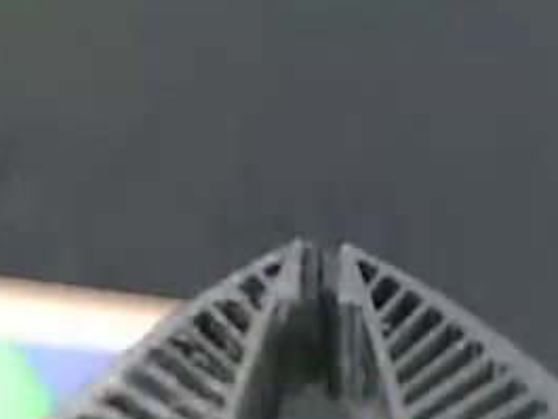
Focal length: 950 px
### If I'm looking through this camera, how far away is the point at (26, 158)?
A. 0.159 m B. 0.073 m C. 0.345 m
C. 0.345 m

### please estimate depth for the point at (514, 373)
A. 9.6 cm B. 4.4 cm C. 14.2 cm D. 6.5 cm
A. 9.6 cm

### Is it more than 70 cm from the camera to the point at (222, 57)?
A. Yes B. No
B. No

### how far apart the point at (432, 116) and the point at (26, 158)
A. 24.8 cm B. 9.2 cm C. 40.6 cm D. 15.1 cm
D. 15.1 cm

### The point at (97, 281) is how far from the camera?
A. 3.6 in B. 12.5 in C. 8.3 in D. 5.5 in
B. 12.5 in

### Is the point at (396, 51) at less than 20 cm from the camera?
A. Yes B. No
B. No

